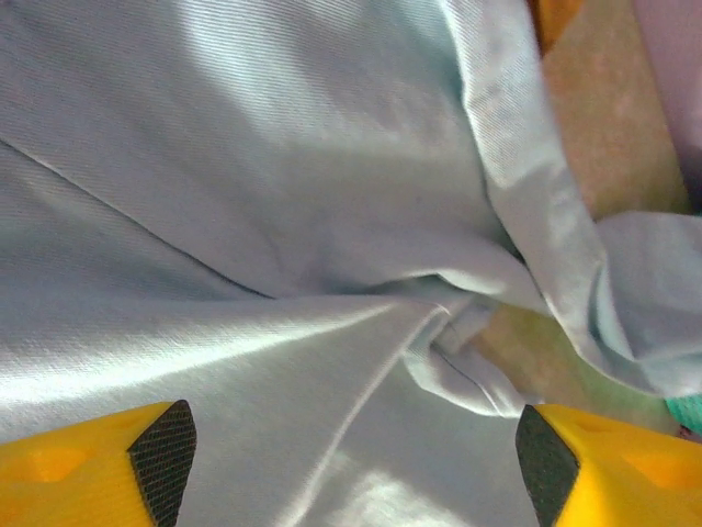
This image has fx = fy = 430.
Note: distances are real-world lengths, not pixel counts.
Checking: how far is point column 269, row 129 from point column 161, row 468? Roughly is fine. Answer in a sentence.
A straight line from point column 269, row 129 to point column 161, row 468 would be 6 inches long.
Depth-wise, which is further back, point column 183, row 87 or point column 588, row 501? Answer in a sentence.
Of point column 183, row 87 and point column 588, row 501, the one farther from the camera is point column 183, row 87.
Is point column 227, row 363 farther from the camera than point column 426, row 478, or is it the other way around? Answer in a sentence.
Comparing point column 426, row 478 and point column 227, row 363, the more distant object is point column 426, row 478.
